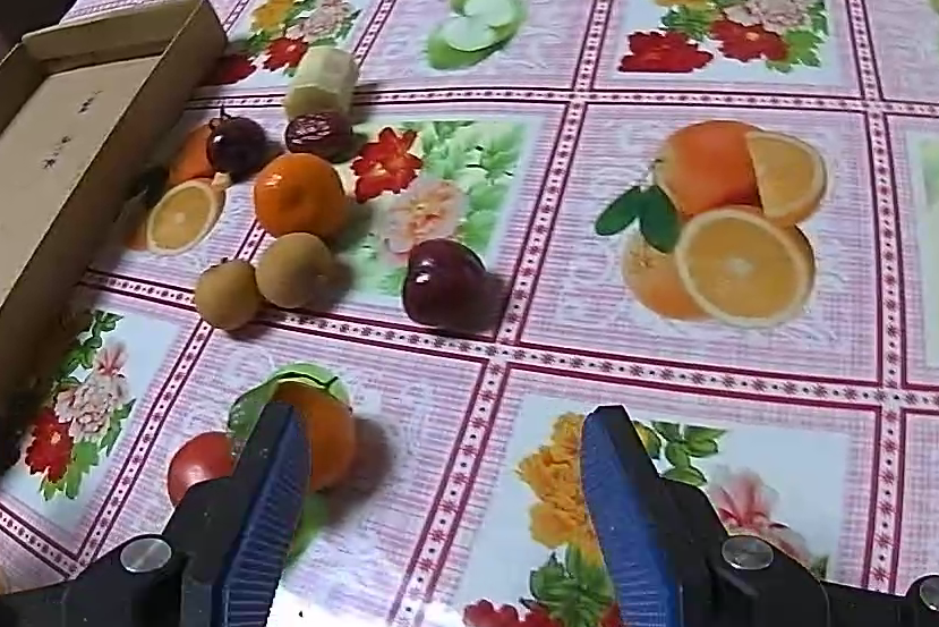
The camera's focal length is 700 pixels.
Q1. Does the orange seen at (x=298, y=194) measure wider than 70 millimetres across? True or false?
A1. False.

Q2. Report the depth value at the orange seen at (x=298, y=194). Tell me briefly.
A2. Close to 259 millimetres.

